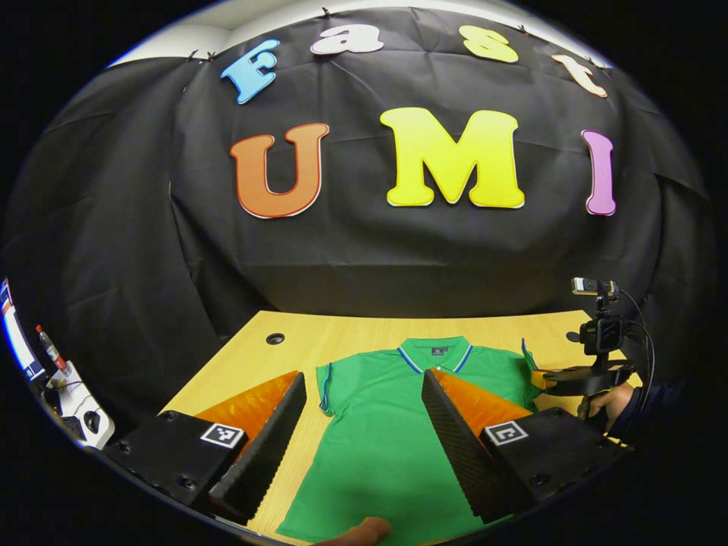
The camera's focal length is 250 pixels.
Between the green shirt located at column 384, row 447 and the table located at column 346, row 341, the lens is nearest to the green shirt.
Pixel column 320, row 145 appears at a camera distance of 53 centimeters.
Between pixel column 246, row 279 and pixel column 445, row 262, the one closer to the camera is pixel column 445, row 262.
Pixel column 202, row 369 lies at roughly 45 centimeters from the camera.
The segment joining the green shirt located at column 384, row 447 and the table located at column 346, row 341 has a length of 33 centimeters.
